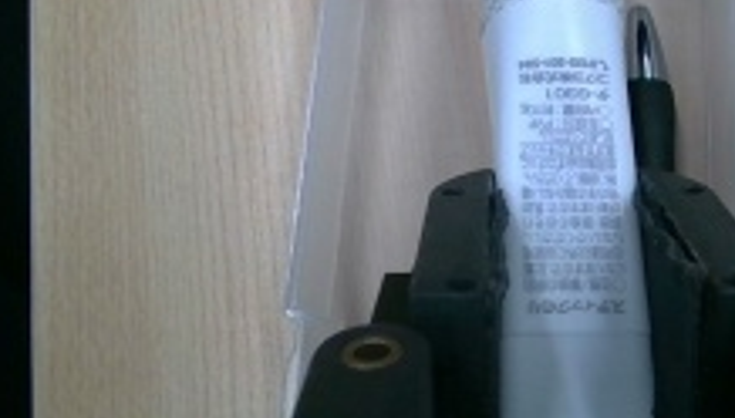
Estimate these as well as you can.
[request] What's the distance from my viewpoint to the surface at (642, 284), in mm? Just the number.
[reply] 85
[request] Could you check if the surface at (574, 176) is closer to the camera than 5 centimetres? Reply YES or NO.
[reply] NO.
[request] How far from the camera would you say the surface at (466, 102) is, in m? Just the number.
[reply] 0.139
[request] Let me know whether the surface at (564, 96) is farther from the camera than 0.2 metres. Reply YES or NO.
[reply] NO.
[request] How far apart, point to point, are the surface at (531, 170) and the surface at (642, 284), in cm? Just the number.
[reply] 2.0
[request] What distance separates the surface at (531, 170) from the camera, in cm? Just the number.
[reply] 8.9
